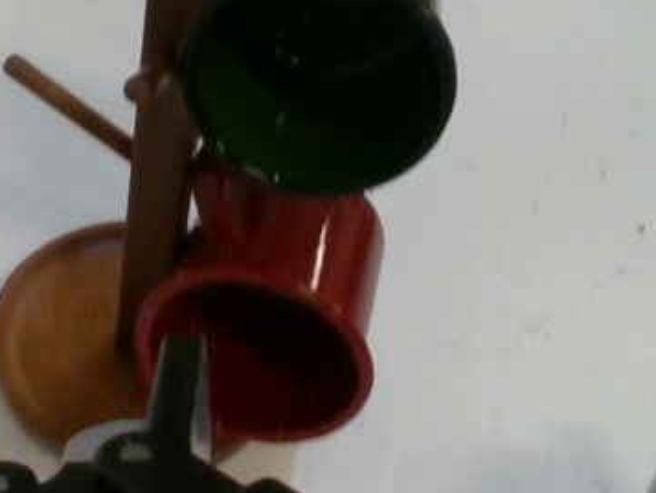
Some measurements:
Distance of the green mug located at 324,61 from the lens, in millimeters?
Somewhere near 435 mm.
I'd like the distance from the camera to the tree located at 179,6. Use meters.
Around 0.368 m.
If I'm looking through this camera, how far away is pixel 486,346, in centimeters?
Approximately 59.3 cm.
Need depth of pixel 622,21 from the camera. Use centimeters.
It's 82.2 cm away.
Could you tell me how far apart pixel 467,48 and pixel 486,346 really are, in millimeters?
Roughly 260 mm.
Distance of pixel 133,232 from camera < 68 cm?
yes
